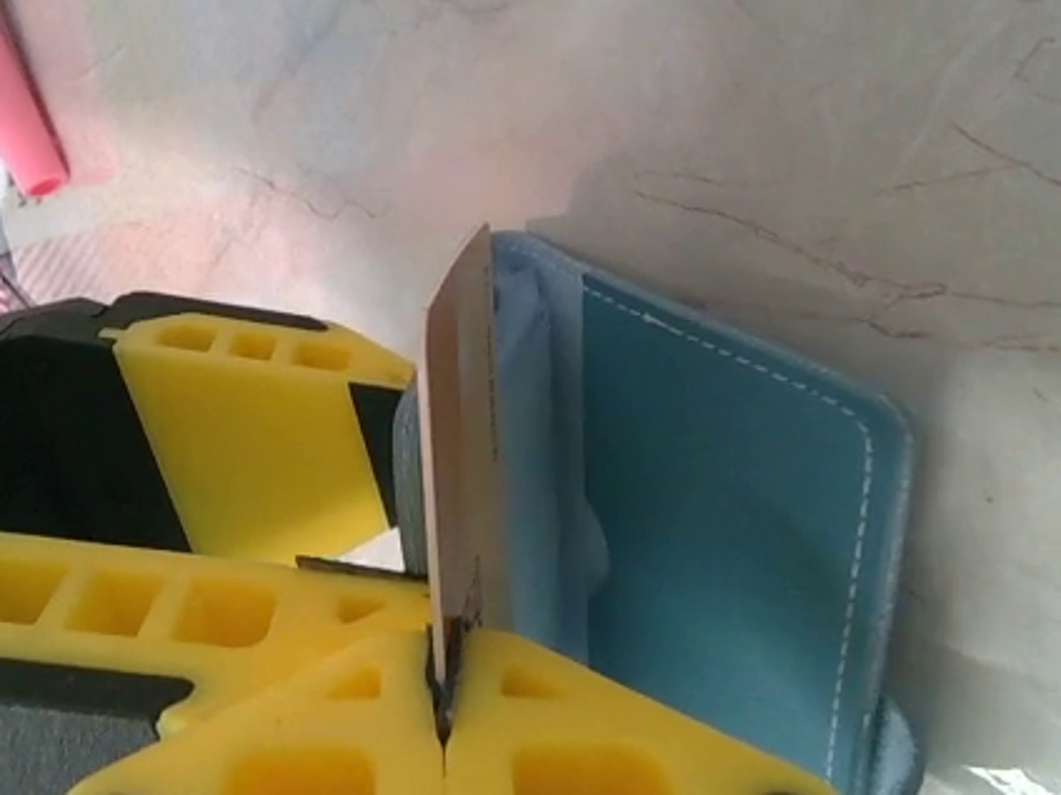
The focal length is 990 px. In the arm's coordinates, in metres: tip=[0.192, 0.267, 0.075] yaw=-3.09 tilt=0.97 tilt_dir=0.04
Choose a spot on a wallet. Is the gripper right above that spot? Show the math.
Wallet: at (709, 488)
Where the gripper would land: (840, 473)
Offset right in the picture ≈ -0.019 m
Offset up in the picture ≈ -0.012 m
Picture right, in the arm's axes = (cos(yaw), sin(yaw)) = (cos(-3.09), sin(-3.09)) = (-0.999, -0.052)
Picture up, in the arm's axes = (-sin(yaw), cos(yaw)) = (0.052, -0.999)
Move = offset right × picture right + offset up × picture up = -0.019 × (-0.999, -0.052) + (-0.012) × (0.052, -0.999) = (0.018, 0.013) m
Target = tip + move = (0.192, 0.267) + (0.018, 0.013) = (0.210, 0.280) m
Distance to move = √(0.018² + 0.013²) = 0.022 m
Lined up (within 0.02 m)? 0.022 ≥ 0.02, so no
